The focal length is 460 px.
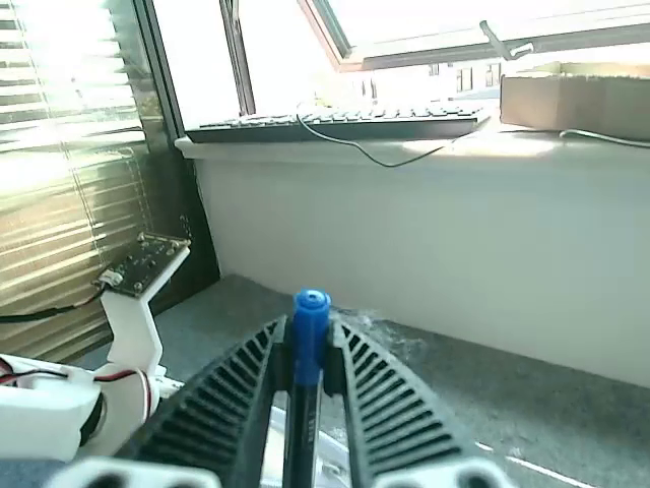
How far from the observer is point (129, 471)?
0.232ft

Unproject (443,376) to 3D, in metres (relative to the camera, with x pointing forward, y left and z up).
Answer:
(0.550, -0.127, -0.159)

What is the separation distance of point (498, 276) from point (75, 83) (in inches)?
26.00

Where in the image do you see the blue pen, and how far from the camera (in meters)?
(307, 351), 0.123 meters

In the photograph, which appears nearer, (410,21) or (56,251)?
(56,251)

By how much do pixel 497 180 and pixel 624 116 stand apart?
0.438 feet

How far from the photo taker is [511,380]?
1.740ft

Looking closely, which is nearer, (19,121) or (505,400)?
(505,400)

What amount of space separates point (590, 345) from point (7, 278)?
76.8 cm

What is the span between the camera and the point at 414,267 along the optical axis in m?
0.62

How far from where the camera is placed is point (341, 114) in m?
0.56

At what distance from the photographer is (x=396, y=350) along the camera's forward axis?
60.8 centimetres

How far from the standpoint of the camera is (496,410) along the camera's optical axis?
1.621 ft

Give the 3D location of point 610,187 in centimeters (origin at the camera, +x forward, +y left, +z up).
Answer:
(44.5, -26.4, 5.5)

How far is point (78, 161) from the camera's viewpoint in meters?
0.70

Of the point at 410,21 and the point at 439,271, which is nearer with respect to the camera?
the point at 439,271

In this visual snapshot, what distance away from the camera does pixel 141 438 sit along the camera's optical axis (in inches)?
3.23

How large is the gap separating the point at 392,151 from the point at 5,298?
0.58 m
